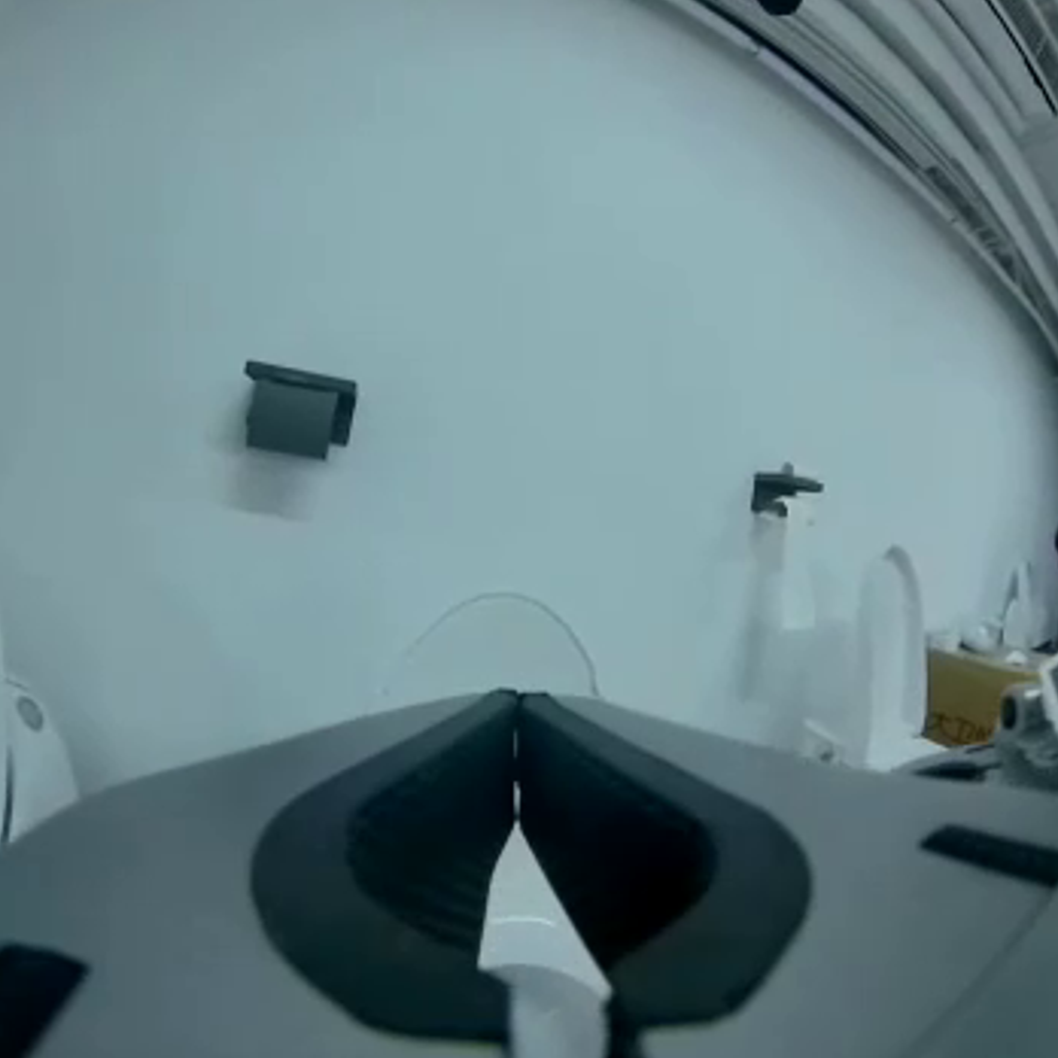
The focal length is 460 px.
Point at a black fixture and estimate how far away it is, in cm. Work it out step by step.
Pixel: (302, 414)
Edges: (289, 454), (303, 370)
Span in the image = sqrt((303 - 289)**2 + (454 - 370)**2) = 85 px
Actual span ~ 13.2 cm
Depth = focal length * actual span / span in the image = 460 * 13.2 / 85 = 71.4 cm
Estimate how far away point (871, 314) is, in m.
1.28
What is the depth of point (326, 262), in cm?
77.1
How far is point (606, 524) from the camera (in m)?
0.94
